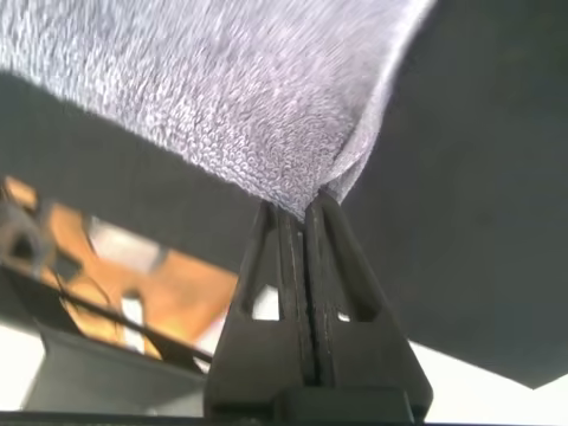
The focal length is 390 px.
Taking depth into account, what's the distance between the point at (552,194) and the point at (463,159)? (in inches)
2.5 inches
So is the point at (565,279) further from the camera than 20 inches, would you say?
no
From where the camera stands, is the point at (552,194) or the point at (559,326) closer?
the point at (552,194)
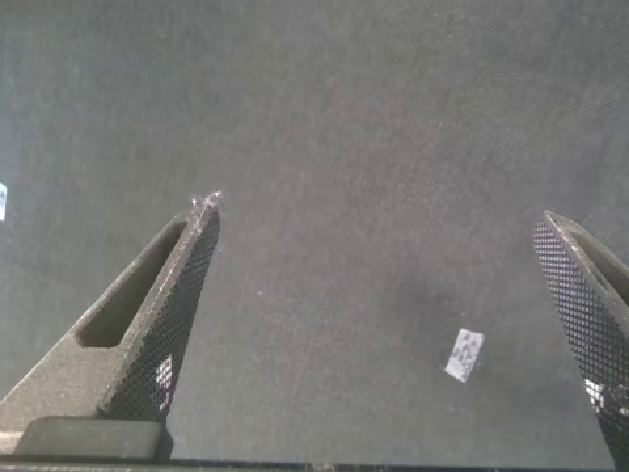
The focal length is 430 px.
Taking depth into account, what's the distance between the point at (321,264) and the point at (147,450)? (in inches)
7.1 inches
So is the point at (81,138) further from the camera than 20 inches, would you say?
no
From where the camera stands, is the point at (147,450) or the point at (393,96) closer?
the point at (147,450)
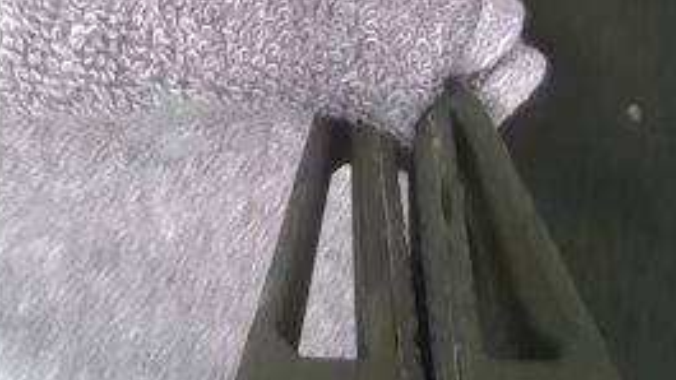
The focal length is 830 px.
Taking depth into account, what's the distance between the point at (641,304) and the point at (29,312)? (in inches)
5.7 inches
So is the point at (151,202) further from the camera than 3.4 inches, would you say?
yes
